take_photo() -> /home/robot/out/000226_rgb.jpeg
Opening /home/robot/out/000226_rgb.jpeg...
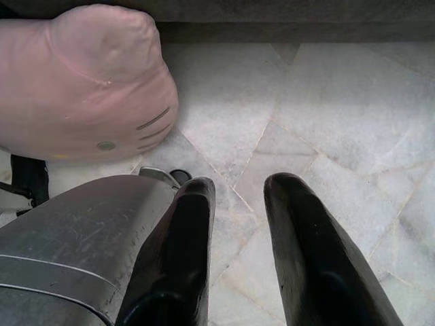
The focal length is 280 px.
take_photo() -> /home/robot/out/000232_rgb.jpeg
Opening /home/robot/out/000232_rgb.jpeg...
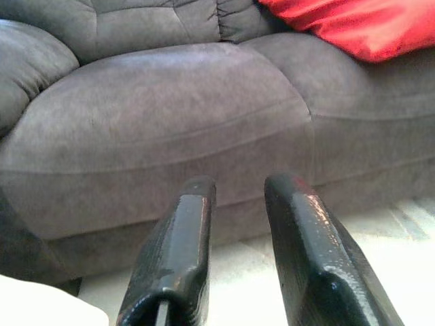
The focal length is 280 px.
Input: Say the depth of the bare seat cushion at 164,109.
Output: ~44.4 centimetres
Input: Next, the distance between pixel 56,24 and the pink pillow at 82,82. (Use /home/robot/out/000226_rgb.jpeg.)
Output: ~7.3 centimetres
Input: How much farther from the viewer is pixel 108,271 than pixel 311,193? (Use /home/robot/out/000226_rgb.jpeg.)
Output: ~3.3 centimetres
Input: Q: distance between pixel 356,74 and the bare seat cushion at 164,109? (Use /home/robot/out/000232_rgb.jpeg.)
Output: ~35.8 centimetres
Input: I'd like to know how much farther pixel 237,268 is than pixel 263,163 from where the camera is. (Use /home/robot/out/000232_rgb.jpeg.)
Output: ~16.4 centimetres
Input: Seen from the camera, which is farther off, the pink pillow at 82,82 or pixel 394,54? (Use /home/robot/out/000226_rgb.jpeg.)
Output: Pixel 394,54
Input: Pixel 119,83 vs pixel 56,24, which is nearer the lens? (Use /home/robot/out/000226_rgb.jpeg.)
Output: Pixel 56,24
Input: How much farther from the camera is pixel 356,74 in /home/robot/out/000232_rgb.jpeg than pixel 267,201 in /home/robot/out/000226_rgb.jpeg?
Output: 40.7 centimetres
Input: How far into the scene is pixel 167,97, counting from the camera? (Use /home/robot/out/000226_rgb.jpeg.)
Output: ~48.0 centimetres
